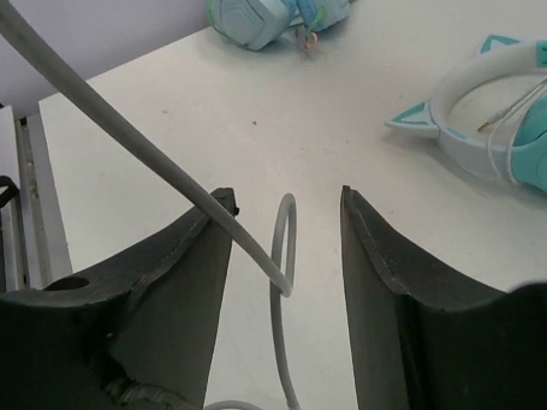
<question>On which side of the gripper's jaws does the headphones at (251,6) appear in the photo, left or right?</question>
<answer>Left</answer>
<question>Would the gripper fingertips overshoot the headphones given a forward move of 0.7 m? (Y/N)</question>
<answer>Y</answer>
